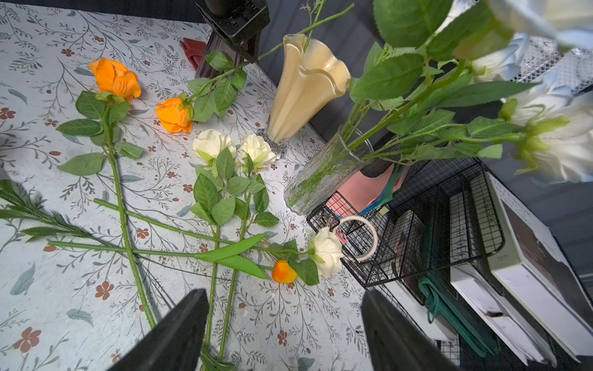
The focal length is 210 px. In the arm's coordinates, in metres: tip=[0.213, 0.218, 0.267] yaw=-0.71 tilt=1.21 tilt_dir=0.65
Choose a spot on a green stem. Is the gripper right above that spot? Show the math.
Green stem: pixel (106, 113)
Going straight down, the gripper lands at: (194, 341)
Gap right in the image ~ -0.225 m
Gap up in the image ~ 0.279 m
Image right, in the arm's axes = (cos(yaw), sin(yaw)) = (cos(-0.71), sin(-0.71)) = (0.758, -0.652)
Image up, in the arm's axes = (-sin(yaw), cos(yaw)) = (0.652, 0.758)
Move = gap right * image right + gap up * image up = -0.225 * (0.758, -0.652) + 0.279 * (0.652, 0.758) = (0.011, 0.358) m
Target = tip + move = (0.213, 0.218) + (0.011, 0.358) = (0.224, 0.576) m
Length of the move = sqrt(0.011**2 + 0.358**2) = 0.358 m
Lined up (within 0.02 m)? 0.358 >= 0.02, so no
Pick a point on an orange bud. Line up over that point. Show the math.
Orange bud: pixel (174, 117)
Going straight down, the gripper lands at: (194, 341)
Gap right in the image ~ -0.131 m
Gap up in the image ~ 0.311 m
Image right, in the arm's axes = (cos(yaw), sin(yaw)) = (cos(-0.71), sin(-0.71)) = (0.758, -0.652)
Image up, in the arm's axes = (-sin(yaw), cos(yaw)) = (0.652, 0.758)
Move = gap right * image right + gap up * image up = -0.131 * (0.758, -0.652) + 0.311 * (0.652, 0.758) = (0.103, 0.321) m
Target = tip + move = (0.213, 0.218) + (0.103, 0.321) = (0.316, 0.539) m
Length of the move = sqrt(0.103**2 + 0.321**2) = 0.337 m
Lined up before moving (within 0.02 m)? 0.337 >= 0.02, so no
